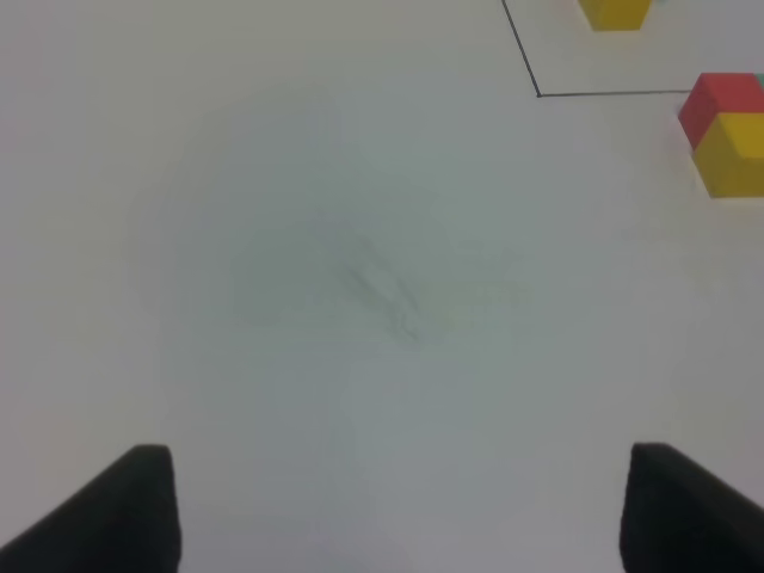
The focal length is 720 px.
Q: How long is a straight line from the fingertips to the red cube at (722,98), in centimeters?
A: 39.5
